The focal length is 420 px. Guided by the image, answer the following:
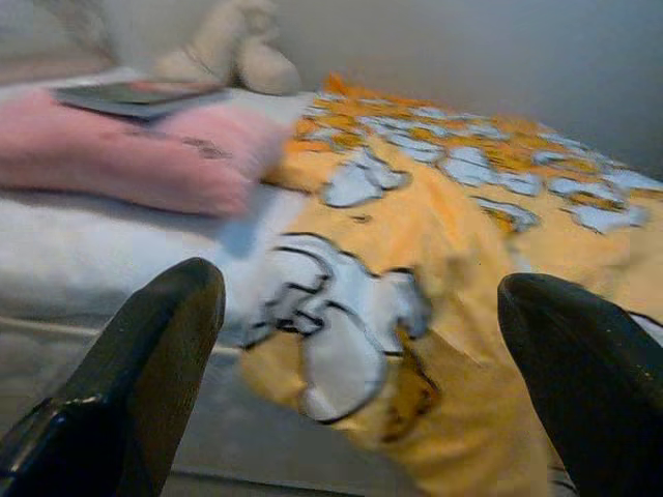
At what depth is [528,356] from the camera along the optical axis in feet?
0.296

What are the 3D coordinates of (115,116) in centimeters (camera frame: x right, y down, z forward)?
(-26.4, -16.1, 52.3)

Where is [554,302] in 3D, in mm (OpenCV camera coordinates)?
(43, 11, 80)

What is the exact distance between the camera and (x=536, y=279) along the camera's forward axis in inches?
3.56

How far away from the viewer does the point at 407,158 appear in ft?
2.231

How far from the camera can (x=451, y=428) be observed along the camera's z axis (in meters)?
0.456

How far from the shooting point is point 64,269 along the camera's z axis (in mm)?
484

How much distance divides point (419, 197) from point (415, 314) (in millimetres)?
198

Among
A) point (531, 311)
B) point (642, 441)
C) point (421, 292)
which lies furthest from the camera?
point (421, 292)

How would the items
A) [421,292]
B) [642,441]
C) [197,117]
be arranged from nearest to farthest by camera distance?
[642,441] → [421,292] → [197,117]

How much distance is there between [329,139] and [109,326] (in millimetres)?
889

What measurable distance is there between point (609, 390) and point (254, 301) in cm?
42.5

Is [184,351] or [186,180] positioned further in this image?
[186,180]

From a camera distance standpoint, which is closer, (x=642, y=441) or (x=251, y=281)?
(x=642, y=441)

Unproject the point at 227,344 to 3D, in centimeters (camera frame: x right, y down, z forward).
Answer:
(-11.8, 11.3, 49.1)

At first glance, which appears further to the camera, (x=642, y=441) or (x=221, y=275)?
(x=221, y=275)

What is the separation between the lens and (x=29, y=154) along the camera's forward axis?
505mm

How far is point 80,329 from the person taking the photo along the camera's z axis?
1.615 ft

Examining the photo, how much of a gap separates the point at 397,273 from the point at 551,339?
1.239ft

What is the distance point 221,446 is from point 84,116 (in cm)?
44.7

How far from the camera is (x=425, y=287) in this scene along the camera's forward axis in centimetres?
45.5

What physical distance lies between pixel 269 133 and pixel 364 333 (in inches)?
13.86

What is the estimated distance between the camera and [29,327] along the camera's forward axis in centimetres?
49.0
